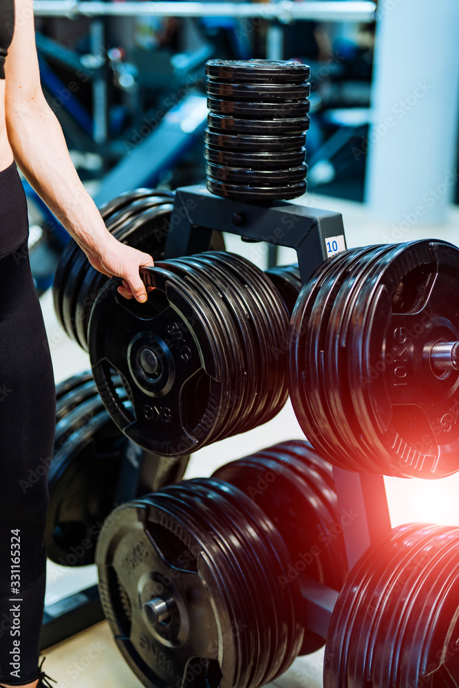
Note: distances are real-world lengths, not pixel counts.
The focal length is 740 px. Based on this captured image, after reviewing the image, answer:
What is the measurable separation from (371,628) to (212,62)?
3.57 feet

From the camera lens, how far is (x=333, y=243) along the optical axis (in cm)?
140

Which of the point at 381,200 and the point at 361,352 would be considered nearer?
the point at 361,352

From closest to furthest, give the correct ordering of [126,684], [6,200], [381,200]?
[6,200] < [126,684] < [381,200]

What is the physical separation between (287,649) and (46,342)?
0.78 metres

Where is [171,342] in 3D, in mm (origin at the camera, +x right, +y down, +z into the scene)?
(-107, -2, 1362)

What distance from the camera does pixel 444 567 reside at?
1.19 m

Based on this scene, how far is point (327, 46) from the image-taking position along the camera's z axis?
9234 mm

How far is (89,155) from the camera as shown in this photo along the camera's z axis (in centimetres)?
655

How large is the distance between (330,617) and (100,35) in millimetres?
5826

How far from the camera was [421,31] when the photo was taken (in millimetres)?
4906

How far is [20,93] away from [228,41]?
5428 mm

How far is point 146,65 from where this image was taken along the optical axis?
6.05 meters

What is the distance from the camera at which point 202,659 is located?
1.53 metres

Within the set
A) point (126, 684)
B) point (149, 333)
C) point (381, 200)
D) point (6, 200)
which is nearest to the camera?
point (6, 200)

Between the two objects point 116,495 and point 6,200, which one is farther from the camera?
point 116,495

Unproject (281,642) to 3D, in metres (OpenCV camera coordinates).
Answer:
(0.10, 0.59, 1.45)

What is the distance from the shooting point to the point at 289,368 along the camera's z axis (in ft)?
4.15

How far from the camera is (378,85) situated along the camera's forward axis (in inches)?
208

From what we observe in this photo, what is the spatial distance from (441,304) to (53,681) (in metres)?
1.10

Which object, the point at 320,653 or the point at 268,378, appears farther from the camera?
the point at 320,653

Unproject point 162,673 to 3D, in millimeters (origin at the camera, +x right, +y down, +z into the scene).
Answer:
(-144, 704, 1572)

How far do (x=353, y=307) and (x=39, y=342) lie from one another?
514 millimetres
